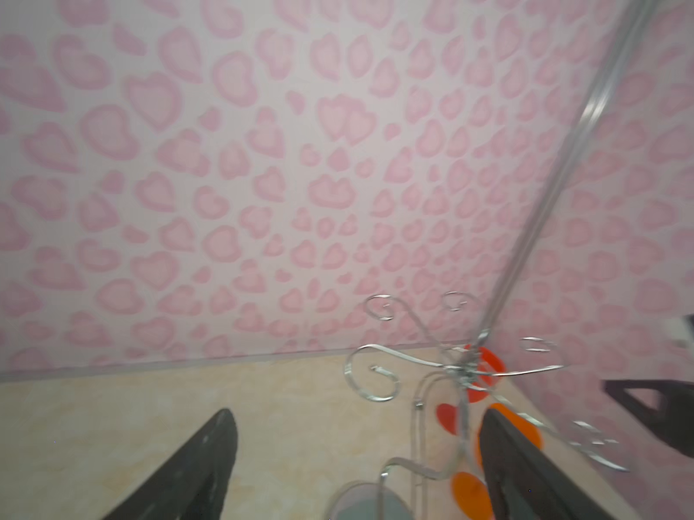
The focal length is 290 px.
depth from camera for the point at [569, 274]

74.3cm

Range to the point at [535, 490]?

6.3cm

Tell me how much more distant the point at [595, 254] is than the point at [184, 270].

13.9cm

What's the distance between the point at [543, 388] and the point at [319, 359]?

62.1cm

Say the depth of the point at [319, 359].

70.3cm

